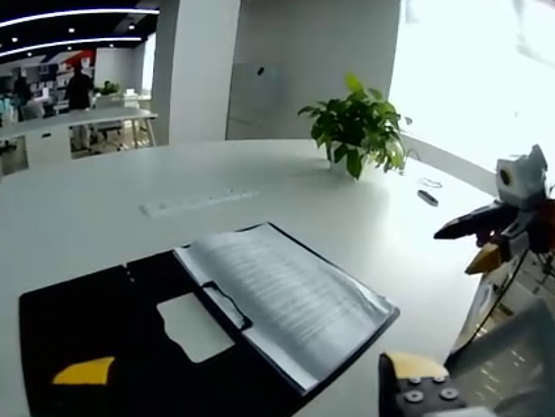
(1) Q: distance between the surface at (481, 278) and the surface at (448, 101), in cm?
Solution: ~211.2 cm
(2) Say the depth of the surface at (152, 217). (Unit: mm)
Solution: ~524 mm
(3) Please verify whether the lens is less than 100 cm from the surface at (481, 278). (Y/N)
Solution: Y
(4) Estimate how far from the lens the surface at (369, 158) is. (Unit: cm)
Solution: ~99.9 cm
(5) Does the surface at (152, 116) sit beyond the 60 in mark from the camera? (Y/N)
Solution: Y
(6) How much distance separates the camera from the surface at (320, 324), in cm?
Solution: ~32.3 cm
